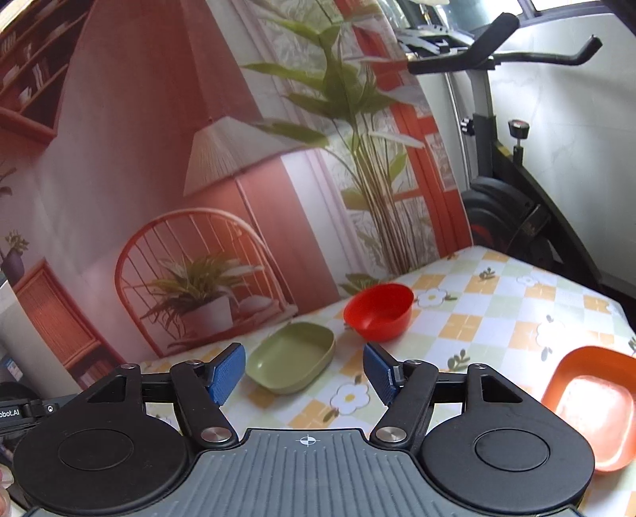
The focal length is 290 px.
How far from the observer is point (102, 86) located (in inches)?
17.63

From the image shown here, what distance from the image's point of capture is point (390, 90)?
56.5 cm

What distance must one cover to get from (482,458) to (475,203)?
2.838 ft

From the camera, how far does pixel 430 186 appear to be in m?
0.650

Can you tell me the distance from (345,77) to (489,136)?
37.9 cm

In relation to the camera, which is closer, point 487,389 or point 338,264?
point 487,389

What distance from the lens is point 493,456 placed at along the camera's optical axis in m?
0.043

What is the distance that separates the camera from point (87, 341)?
26.73 inches

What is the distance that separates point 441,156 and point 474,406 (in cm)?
71.4

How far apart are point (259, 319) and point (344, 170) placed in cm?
41.9

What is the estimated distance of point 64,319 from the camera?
633 mm

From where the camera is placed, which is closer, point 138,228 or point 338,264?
point 138,228

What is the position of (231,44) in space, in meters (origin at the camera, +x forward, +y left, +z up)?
(0.480, 0.156, 0.501)

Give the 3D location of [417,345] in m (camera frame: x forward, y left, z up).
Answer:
(0.406, -0.167, -0.099)

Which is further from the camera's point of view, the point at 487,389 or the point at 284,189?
the point at 284,189

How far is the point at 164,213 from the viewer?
596 millimetres

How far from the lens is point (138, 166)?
54.2cm

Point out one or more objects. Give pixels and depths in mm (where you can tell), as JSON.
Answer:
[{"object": "red bowl", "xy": [380, 311], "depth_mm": 496}, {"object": "orange plate", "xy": [592, 402]}, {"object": "green square plate", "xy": [291, 356], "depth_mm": 506}]
